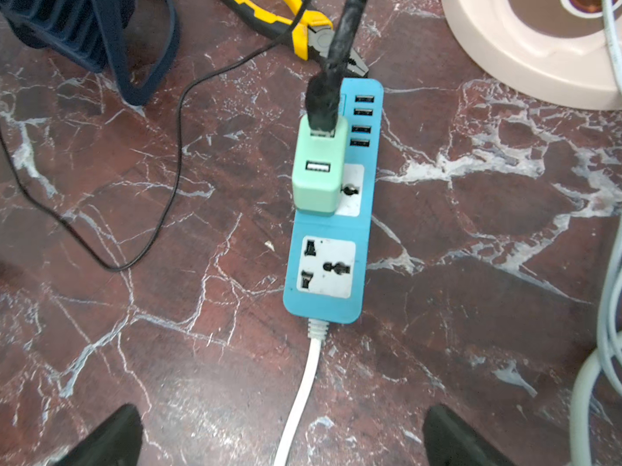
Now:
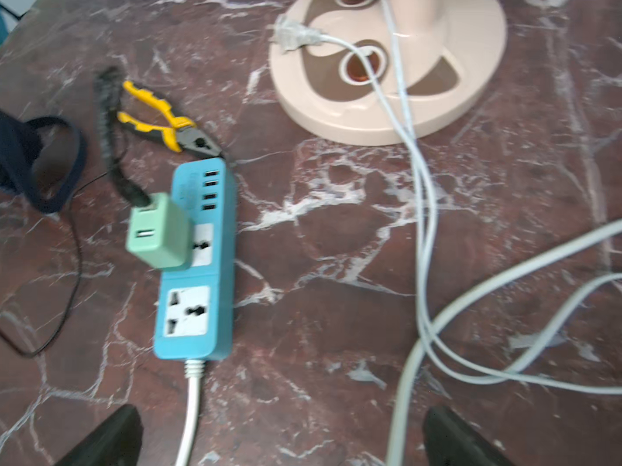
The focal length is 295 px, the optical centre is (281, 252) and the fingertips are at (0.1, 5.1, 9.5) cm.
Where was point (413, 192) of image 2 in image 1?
[614, 178]
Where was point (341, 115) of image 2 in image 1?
[545, 55]
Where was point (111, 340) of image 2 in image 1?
[211, 273]
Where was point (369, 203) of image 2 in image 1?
[549, 180]
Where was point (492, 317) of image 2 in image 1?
out of view
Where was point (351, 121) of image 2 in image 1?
[554, 67]
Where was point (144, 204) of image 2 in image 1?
[327, 128]
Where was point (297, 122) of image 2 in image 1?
[469, 52]
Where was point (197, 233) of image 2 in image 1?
[342, 174]
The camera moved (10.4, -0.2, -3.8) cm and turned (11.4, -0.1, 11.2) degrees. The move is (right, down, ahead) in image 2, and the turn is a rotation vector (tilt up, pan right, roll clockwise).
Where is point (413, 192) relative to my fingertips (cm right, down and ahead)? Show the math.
In image 1: (614, 178)
Lens distortion: small
Without the rotation = (614, 178) rotated by (-11.4, 0.1, -11.2) degrees = (585, 178)
Shift in x = 585 - 413 = 172 px
Pixels from centre = 585 - 281 = 304 px
Depth = (focal length × move right - pixels from centre × move ahead) / shift = (295 × 10.4 - 304 × (-3.8)) / 172 = (3068 - (-1155.2)) / 172 = 4223.2 / 172 = 24.6 cm
Right of the camera ≈ 11.1 cm
Down from the camera ≈ -4.7 cm
From the fingertips = (right, down, depth) - fingertips = (11.1, -4.7, 24.6) - (0.1, 5.1, 9.5) = (11.0, -9.8, 15.1) cm
Between the fingers? no
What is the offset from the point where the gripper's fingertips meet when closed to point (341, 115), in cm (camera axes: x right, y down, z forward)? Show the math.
In image 1: (545, 55)
Lens distortion: small
Without the rotation = (545, 55) rotated by (-11.4, 0.1, -11.2) degrees = (483, 90)
Shift in x = 483 - 341 = 142 px
Pixels from centre = 483 - 281 = 202 px
Depth = (focal length × move right - pixels from centre × move ahead) / shift = (295 × 10.4 - 202 × (-3.8)) / 142 = (3068 - (-767.6)) / 142 = 3835.6 / 142 = 27.0 cm
Right of the camera ≈ 5.6 cm
Down from the camera ≈ -11.7 cm
From the fingertips = (right, down, depth) - fingertips = (5.6, -11.7, 27.0) - (0.1, 5.1, 9.5) = (5.5, -16.8, 17.5) cm
Between the fingers? no
